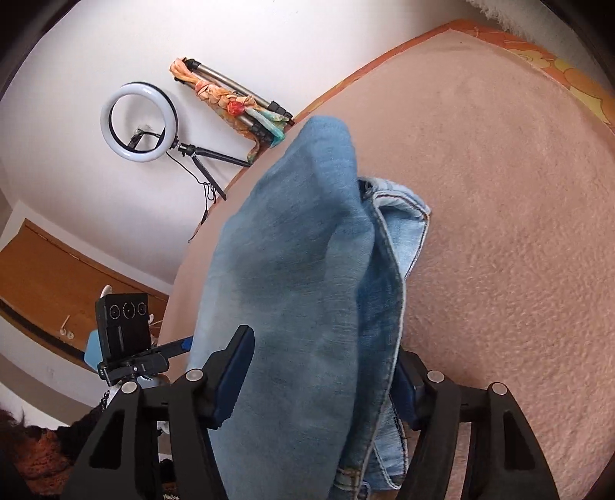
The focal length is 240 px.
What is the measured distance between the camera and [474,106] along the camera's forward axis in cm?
11.9

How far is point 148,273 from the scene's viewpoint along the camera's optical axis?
168.9 cm

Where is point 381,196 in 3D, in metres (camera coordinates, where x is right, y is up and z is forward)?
(0.031, 0.030, 0.097)

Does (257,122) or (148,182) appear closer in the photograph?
(257,122)

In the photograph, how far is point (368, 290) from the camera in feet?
0.312

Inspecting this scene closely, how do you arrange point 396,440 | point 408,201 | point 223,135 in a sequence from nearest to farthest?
point 396,440
point 408,201
point 223,135

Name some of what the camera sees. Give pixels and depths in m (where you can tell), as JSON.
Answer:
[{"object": "ring light", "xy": [139, 123]}, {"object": "pants", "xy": [300, 277], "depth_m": 0.118}, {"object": "scarf", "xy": [238, 103], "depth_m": 0.370}]

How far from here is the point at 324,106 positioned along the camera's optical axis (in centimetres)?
36.2

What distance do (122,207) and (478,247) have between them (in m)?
1.299

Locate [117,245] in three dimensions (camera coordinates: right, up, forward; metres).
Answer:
(-1.378, 0.147, 1.278)

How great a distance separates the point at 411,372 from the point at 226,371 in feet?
0.223

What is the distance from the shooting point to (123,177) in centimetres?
69.0

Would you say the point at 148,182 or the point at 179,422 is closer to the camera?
the point at 179,422

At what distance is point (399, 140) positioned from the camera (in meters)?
0.173

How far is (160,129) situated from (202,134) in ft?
0.475

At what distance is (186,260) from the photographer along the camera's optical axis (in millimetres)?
741

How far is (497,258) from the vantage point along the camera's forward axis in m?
0.086

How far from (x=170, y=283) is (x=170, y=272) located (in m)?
0.296
